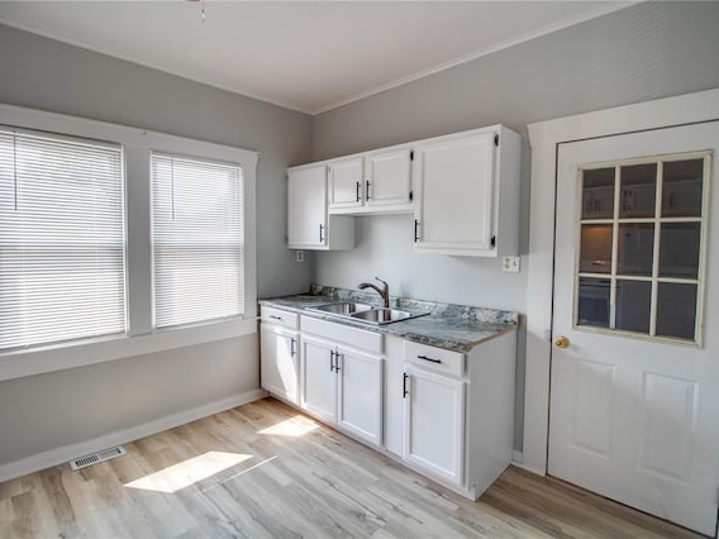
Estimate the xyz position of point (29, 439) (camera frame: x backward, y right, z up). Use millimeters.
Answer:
(-2470, -2045, -1057)

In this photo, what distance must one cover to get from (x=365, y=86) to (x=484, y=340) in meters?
2.29

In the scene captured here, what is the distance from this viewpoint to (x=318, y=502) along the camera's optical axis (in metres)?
2.16

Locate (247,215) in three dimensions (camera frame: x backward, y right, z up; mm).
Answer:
(-3410, -971, 469)

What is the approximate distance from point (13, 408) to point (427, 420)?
2500 mm

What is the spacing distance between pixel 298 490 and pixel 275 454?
1.42ft

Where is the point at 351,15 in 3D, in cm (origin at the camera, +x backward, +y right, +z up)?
(-220, -4, 143)

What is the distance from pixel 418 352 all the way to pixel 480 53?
201 cm

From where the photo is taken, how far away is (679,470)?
1.91 meters

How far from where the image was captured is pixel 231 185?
333 cm

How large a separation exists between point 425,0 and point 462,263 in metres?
1.58

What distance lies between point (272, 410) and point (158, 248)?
1.61 meters

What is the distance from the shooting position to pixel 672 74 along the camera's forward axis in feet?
6.26

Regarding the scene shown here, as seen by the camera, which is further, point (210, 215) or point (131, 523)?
point (210, 215)

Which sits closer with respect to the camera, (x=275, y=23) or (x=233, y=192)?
(x=275, y=23)

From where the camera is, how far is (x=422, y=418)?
2.29m

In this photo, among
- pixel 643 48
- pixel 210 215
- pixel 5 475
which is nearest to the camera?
pixel 643 48

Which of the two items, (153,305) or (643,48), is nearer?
(643,48)

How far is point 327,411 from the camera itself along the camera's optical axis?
292 cm

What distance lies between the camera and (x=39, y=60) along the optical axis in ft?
7.98

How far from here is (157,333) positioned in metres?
2.96

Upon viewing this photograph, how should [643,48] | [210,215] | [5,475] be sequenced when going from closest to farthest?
[643,48], [5,475], [210,215]

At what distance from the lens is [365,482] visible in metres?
2.33
